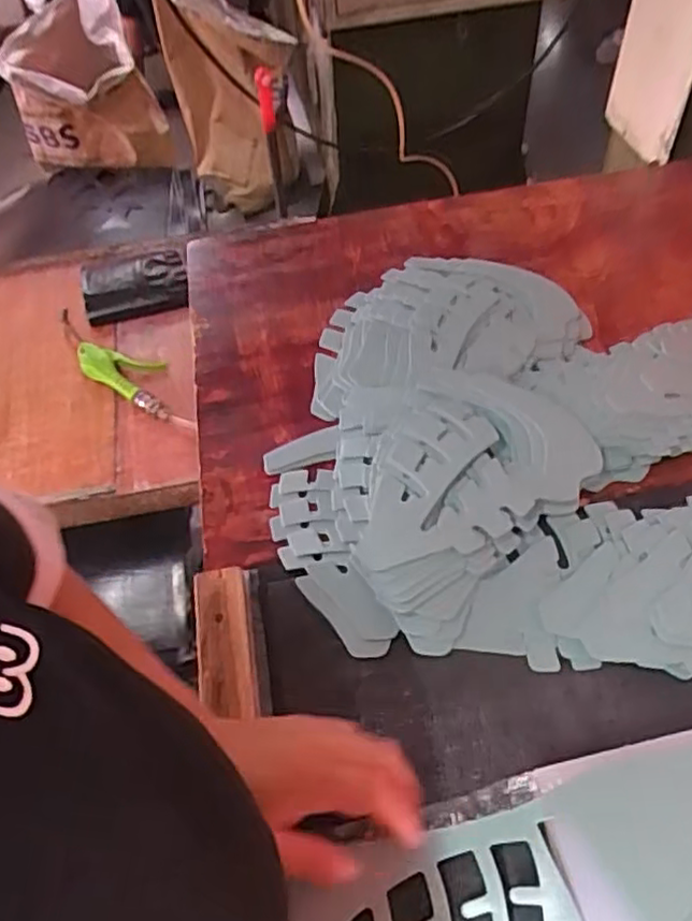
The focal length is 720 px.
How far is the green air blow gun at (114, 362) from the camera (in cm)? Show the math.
Edges: (63, 310), (169, 421)
True size ≈ 20.9 cm
Apparent size = sqrt((169 - 63)^2 + (421 - 310)^2) = 153 px
Depth = focal length * true size / apparent size = 720 * 20.9 / 153 = 98.4 cm
